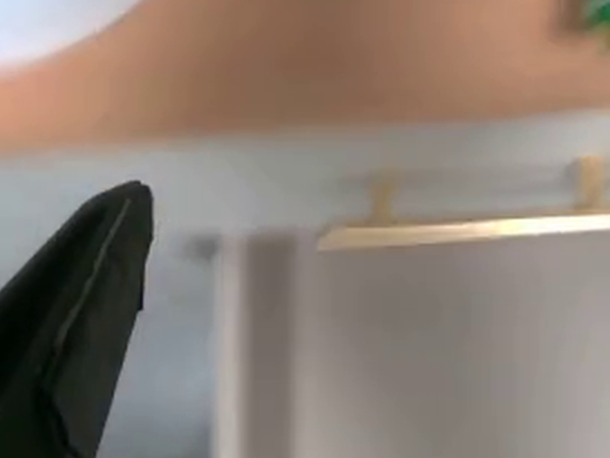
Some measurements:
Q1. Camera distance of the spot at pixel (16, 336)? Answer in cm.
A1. Approx. 9.6 centimeters

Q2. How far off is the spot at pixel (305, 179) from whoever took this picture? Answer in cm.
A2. Approx. 31.6 centimeters

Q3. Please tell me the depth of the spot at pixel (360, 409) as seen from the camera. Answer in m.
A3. Approx. 0.601 meters

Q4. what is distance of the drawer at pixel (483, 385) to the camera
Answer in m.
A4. Approx. 0.582 meters

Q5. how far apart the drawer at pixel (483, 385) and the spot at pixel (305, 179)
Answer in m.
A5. Approx. 0.336 meters

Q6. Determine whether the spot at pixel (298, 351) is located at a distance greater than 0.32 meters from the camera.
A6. Yes

